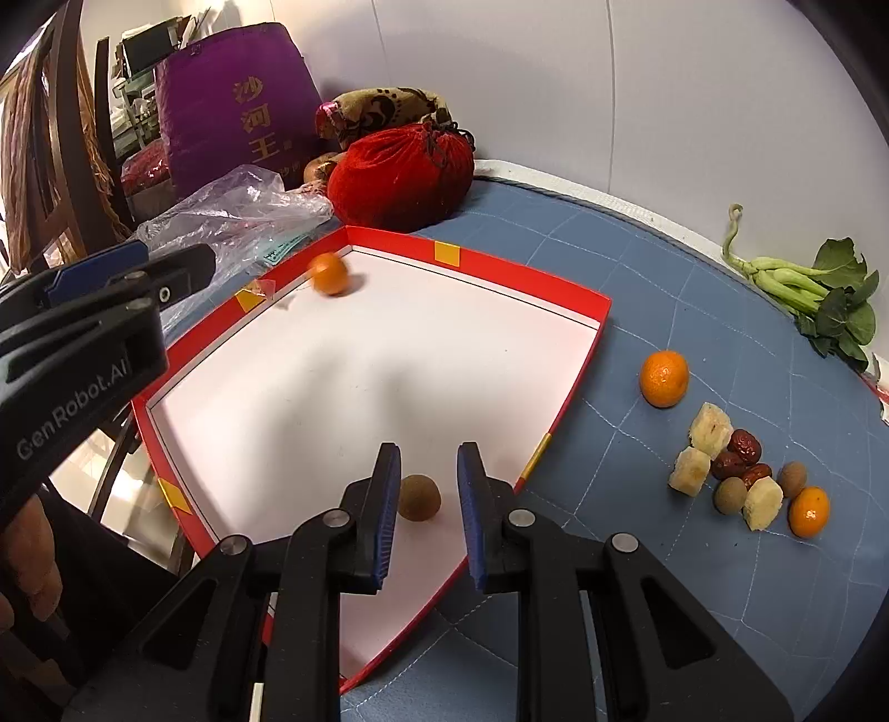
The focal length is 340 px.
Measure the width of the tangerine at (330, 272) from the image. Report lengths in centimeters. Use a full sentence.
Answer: The tangerine at (330, 272) measures 3.4 centimeters across.
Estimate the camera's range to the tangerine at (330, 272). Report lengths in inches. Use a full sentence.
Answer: The z-distance from the camera to the tangerine at (330, 272) is 10.6 inches.
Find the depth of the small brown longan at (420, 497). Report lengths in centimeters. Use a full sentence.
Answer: The small brown longan at (420, 497) has a depth from the camera of 14.5 centimeters.
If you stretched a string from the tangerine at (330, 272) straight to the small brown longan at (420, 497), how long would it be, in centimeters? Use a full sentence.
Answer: Taking depth into account, the tangerine at (330, 272) and the small brown longan at (420, 497) are 19.9 centimeters apart.
